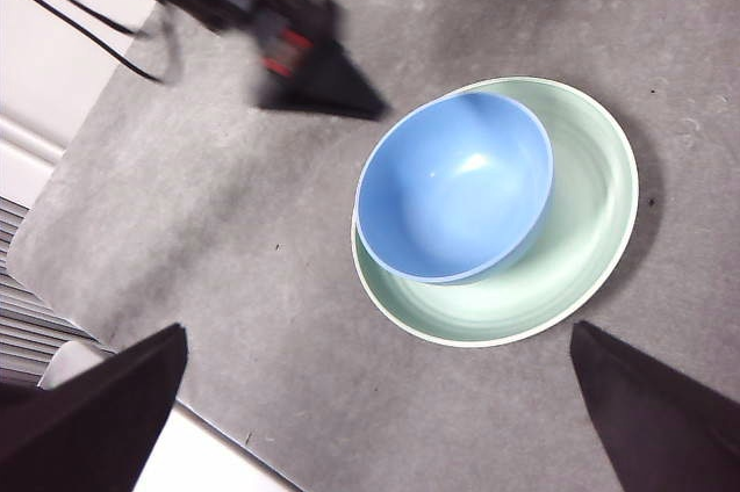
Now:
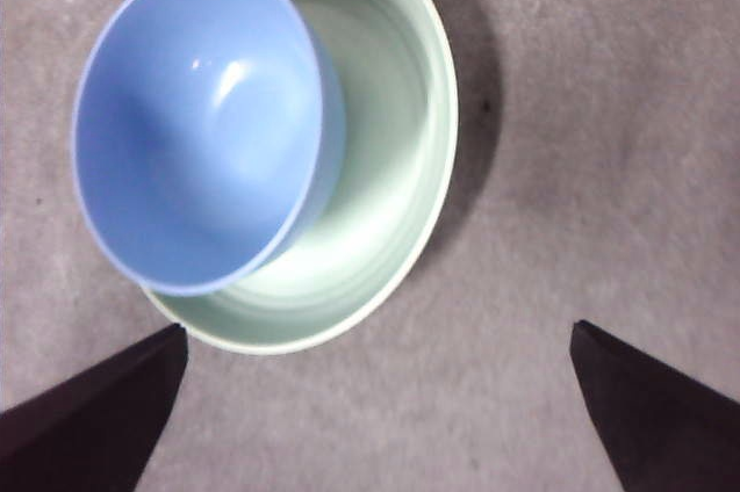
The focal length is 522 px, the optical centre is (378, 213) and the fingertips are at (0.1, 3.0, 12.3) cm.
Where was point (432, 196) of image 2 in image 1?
[610, 256]
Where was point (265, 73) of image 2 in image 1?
[496, 167]
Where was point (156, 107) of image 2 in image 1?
[405, 182]
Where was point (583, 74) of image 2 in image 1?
[726, 187]
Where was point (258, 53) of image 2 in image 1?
[495, 154]
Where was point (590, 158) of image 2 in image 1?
[731, 238]
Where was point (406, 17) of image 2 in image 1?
[594, 141]
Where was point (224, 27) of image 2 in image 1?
[475, 135]
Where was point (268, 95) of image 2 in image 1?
[494, 181]
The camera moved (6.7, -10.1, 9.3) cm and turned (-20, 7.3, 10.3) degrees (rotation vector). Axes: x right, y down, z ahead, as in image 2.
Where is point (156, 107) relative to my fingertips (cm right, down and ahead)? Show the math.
Same point in image 1: (405, 182)
Lens distortion: small
Corrected for the turn = (405, 182) rotated by (20, -7.3, -10.3) degrees = (313, -11)
Shift in x = 313 - 156 = 157 px
Pixels from centre = 313 - 378 = -65 px
Depth = (focal length * move right - pixels from centre * move ahead) / shift = (522 * 6.7 - (-65) * 9.3) / 157 = (3497.4 - (-604.5)) / 157 = 4101.9 / 157 = 26.1 cm
Right of the camera = (x - centre x) * depth / focal length = (156 - 378) * 26.1 / 522 = -11.1 cm
Down from the camera = (y - centre y) * depth / focal length = (107 - 213) * 26.1 / 522 = -5.3 cm
Offset = (right, down, depth) - fingertips = (-11.1, -5.3, 26.1) - (0.1, 3.0, 12.3) = (-11.2, -8.3, 13.8) cm
Would the fingertips close on that exact spot? no
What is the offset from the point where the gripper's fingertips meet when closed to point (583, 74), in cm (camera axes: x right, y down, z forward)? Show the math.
Same point in image 1: (726, 187)
Lens distortion: small
Corrected for the turn = (726, 187) rotated by (20, -7.3, -10.3) degrees = (639, -57)
Shift in y = -57 - 74 = -131 px
Pixels from centre = -57 - 213 = -270 px
Depth = (focal length * move down - pixels from centre * move ahead) / shift = (522 * (-10.1) - (-270) * 9.3) / (-131) = (-5272.2 - (-2511)) / (-131) = -2761.2 / (-131) = 21.1 cm
Right of the camera = (x - centre x) * depth / focal length = (583 - 378) * 21.1 / 522 = 8.3 cm
Down from the camera = (y - centre y) * depth / focal length = (74 - 213) * 21.1 / 522 = -5.6 cm
Offset = (right, down, depth) - fingertips = (8.3, -5.6, 21.1) - (0.1, 3.0, 12.3) = (8.2, -8.6, 8.8) cm
Would the fingertips close on that exact spot? no
